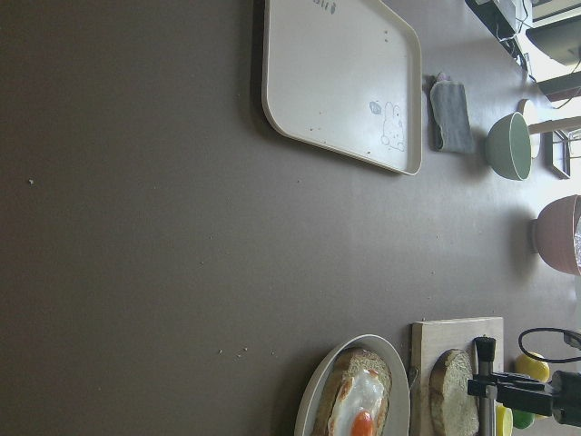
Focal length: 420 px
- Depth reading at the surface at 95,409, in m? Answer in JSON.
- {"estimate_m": 0.286}
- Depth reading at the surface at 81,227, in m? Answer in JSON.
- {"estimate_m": 0.285}
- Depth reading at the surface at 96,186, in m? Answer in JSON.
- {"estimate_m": 0.294}
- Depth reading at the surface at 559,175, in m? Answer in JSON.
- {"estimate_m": 1.272}
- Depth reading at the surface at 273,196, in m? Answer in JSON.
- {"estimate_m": 0.415}
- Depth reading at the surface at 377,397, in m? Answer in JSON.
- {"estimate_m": 0.471}
